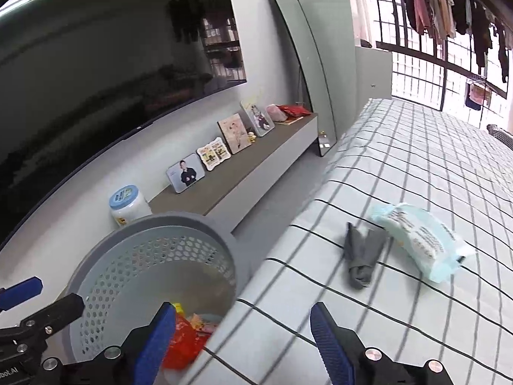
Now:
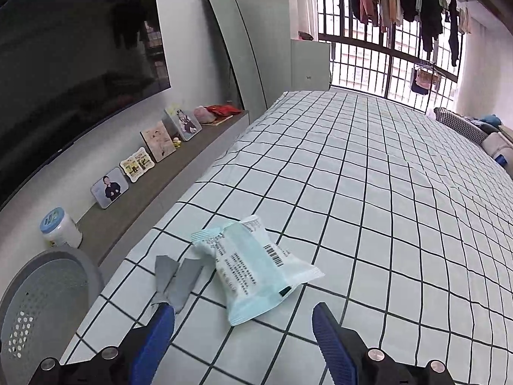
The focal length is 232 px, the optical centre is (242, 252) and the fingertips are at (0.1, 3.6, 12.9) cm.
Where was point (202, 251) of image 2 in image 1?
[380, 225]
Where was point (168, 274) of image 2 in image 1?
[360, 241]
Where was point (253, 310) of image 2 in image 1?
[442, 273]
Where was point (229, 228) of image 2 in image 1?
[402, 207]
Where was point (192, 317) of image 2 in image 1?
[383, 282]
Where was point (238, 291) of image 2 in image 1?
[433, 257]
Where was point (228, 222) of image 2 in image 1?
[387, 205]
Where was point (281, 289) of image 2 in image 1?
[457, 259]
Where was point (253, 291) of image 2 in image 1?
[440, 258]
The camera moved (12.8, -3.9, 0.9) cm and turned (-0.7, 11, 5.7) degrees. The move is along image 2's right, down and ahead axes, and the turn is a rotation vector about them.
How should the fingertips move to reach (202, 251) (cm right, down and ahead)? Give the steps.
Match in image 1: (380, 225)
Lens distortion: too large to triangulate
Depth by eye ≈ 20.8 cm
Right of the camera = (x - centre x) × depth / focal length = (202 - 242) × 20.8 / 232 = -3.6 cm
Down from the camera = (y - centre y) × depth / focal length = (251 - 252) × 20.8 / 232 = -0.1 cm
Offset = (right, down, depth) - fingertips = (-3.6, -0.1, 20.8) - (0.1, 3.6, 12.9) = (-3.7, -3.7, 7.9) cm
Between the fingers? no
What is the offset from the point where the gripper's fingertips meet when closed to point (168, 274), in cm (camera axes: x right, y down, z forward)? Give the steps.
Match in image 1: (360, 241)
Lens distortion: too large to triangulate
Depth by eye ≈ 18.9 cm
Right of the camera ≈ -6.3 cm
Down from the camera ≈ 1.9 cm
Offset = (right, down, depth) - fingertips = (-6.3, 1.9, 18.9) - (0.1, 3.6, 12.9) = (-6.4, -1.7, 6.0) cm
Between the fingers? no
